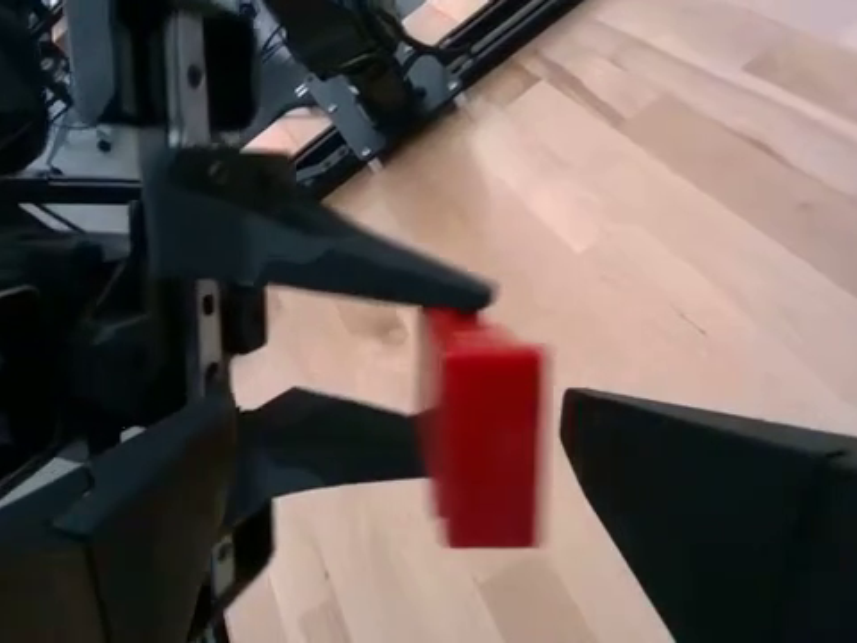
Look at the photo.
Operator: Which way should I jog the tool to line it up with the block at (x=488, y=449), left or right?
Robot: From what I can see, right.
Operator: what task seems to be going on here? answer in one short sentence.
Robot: two robot grippers seem to be passing a red block from one to the other.
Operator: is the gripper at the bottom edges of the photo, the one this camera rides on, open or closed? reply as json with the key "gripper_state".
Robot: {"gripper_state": "open"}
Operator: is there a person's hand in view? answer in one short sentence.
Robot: no, there's no person's hand in view.
